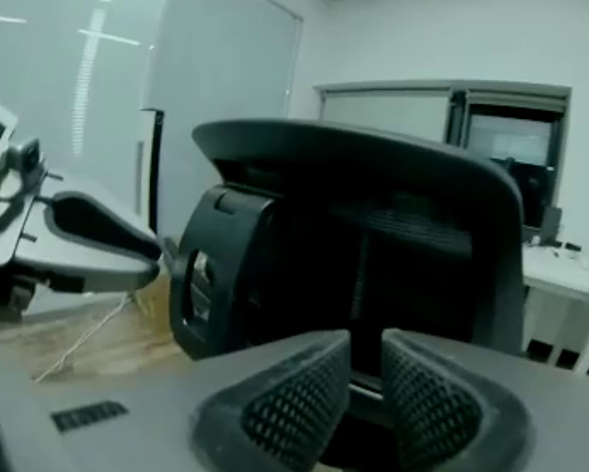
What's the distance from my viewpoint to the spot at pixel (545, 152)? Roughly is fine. The camera is 125 centimetres from the spot at pixel (545, 152).
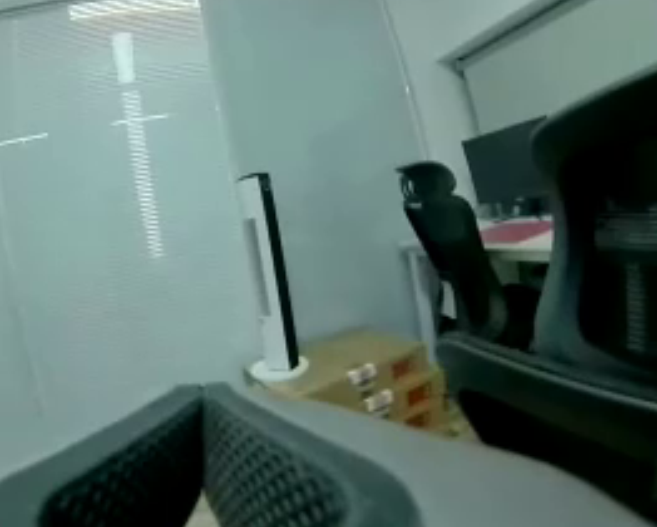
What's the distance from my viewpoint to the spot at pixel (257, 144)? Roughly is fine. The camera is 186 centimetres from the spot at pixel (257, 144).
